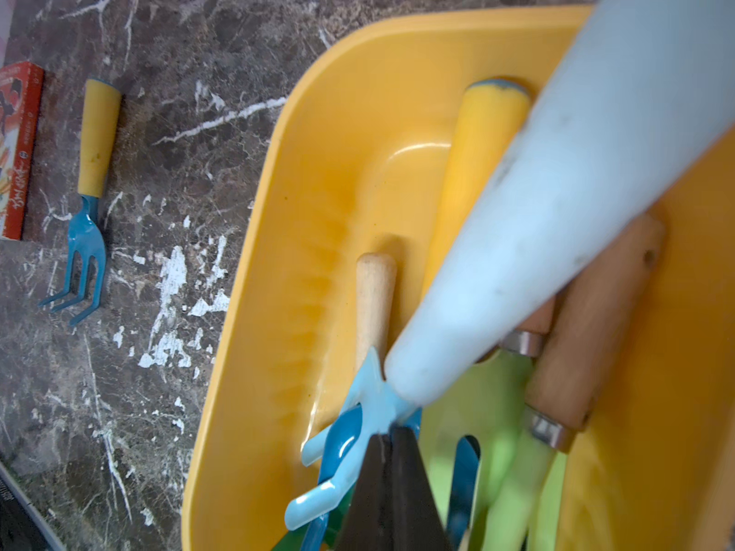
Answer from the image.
closest between the darker blue rake at (86, 238) and the spot at (170, 424) ... spot at (170, 424)
the yellow storage box at (325, 191) depth (from camera) (cm) ... 15.9
estimated depth of the spot at (415, 221) (cm) ... 16.7
the spot at (317, 250) camera distance (cm) ... 16.5
camera depth of the spot at (726, 367) (cm) ... 7.8
estimated 3D distance, the yellow storage box at (325, 191) to the spot at (415, 221) (cm) ... 4.9
